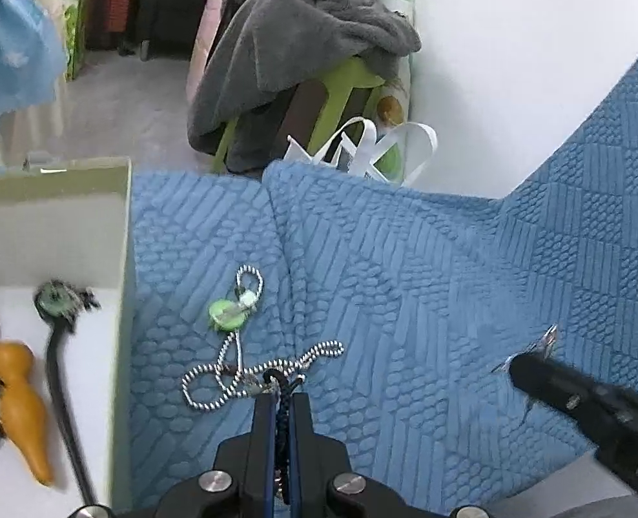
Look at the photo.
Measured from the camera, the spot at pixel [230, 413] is 222 mm away.
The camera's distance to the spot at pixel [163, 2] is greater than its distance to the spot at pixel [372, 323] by 846 mm.
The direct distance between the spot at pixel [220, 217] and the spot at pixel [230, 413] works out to 165 mm.
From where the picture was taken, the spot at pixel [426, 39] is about 856 mm away.
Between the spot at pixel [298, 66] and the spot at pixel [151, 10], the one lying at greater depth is the spot at pixel [151, 10].
